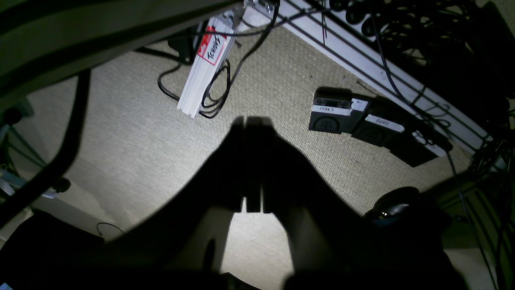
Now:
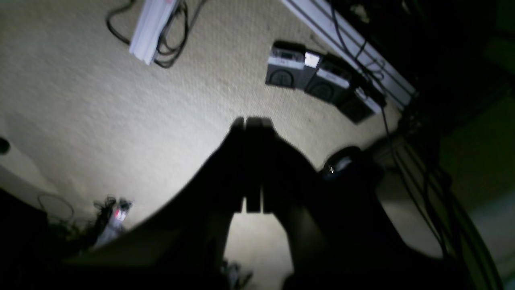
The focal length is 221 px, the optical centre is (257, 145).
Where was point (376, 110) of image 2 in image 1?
[439, 153]
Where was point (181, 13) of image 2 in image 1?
[224, 69]
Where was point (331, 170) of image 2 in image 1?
[384, 213]
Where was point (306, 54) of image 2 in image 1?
[353, 99]
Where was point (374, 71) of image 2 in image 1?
[436, 116]
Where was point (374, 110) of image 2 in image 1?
[436, 153]
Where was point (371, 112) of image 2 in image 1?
[433, 155]
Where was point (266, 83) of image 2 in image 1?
[309, 128]
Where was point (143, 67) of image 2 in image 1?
[188, 117]
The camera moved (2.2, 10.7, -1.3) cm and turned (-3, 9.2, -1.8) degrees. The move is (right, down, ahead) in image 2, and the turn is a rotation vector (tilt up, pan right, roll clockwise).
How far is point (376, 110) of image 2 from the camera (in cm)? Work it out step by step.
In image 1: (439, 153)
Lens distortion: small
Corrected for the turn = (439, 153) rotated by (3, -9.2, 1.8) degrees = (386, 146)
Parallax in y = 146 - 110 = 36 px
Pixels from centre = 146 - 145 = 1 px
Depth = (focal length * move down - pixels from centre * move ahead) / parallax = (221 * 10.7 - 1 * (-1.3)) / 36 = (2364.7 - (-1.3)) / 36 = 2366 / 36 = 65.7 cm
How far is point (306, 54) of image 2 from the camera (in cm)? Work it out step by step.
In image 1: (353, 99)
Lens distortion: small
Corrected for the turn = (353, 99) rotated by (3, -9.2, 1.8) degrees = (316, 92)
Parallax in y = 92 - 54 = 38 px
Pixels from centre = 92 - 145 = -53 px
Depth = (focal length * move down - pixels from centre * move ahead) / parallax = (221 * 10.7 - (-53) * (-1.3)) / 38 = (2364.7 - 68.9) / 38 = 2295.8 / 38 = 60.4 cm
